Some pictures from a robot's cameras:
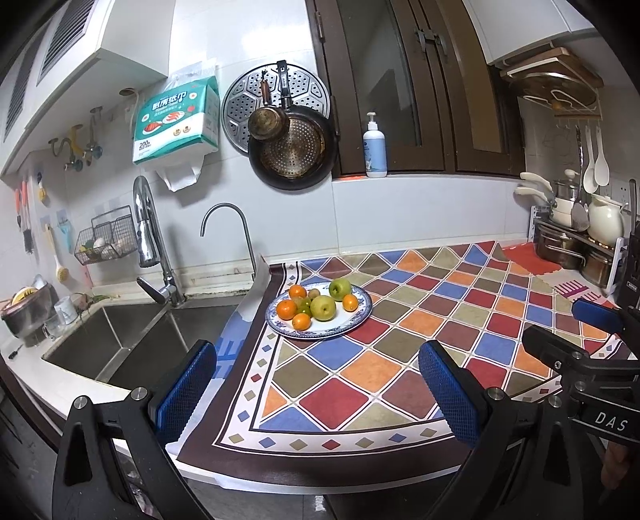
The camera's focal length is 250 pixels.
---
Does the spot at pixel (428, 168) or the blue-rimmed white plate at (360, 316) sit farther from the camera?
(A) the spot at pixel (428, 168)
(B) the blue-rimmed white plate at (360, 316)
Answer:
A
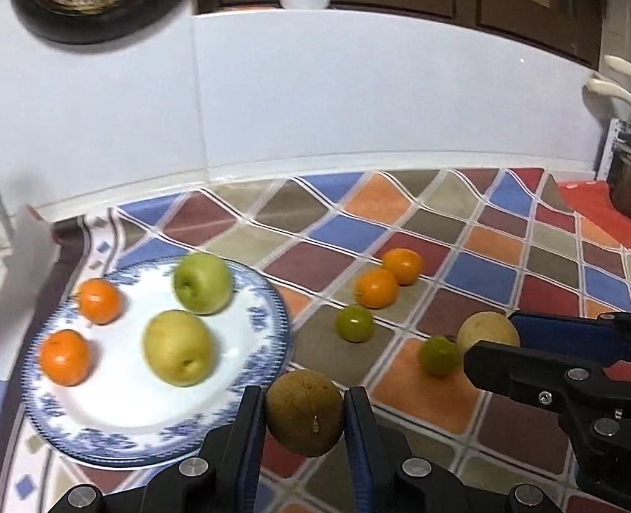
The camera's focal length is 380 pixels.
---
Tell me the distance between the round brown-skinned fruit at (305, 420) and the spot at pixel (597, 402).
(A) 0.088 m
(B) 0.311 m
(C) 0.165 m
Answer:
A
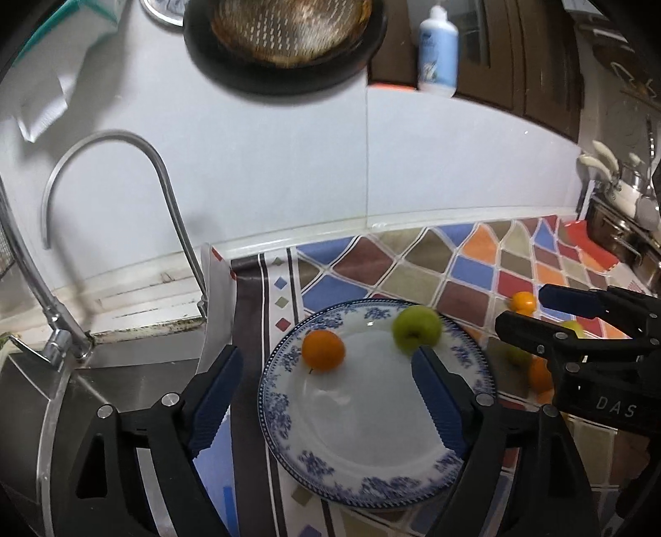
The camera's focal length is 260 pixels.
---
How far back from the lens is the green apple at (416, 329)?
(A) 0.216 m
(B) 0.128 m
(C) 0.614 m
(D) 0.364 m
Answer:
A
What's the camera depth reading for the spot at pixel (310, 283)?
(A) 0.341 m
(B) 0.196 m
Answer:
A
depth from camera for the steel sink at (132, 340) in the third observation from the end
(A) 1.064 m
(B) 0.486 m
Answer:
B
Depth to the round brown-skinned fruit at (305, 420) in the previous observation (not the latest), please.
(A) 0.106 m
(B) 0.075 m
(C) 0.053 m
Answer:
A
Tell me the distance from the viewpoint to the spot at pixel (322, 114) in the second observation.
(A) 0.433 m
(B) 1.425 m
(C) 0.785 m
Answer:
A
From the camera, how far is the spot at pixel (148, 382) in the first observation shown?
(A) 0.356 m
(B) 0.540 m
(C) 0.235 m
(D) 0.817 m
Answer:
A
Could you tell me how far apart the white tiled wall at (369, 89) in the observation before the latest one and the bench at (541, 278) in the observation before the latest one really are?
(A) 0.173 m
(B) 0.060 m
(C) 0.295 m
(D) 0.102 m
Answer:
C
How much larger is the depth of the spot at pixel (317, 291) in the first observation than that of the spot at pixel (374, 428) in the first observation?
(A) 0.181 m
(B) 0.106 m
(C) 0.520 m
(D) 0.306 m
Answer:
D
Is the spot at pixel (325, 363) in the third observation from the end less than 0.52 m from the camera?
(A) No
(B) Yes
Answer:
B
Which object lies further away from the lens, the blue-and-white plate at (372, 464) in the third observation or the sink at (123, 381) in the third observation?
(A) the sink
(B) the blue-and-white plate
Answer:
A
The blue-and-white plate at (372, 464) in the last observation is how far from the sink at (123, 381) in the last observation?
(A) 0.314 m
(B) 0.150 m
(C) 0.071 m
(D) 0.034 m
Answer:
A
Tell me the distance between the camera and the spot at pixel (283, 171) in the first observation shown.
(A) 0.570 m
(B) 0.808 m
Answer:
A
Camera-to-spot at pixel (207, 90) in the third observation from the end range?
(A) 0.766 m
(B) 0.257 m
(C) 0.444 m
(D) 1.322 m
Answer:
C
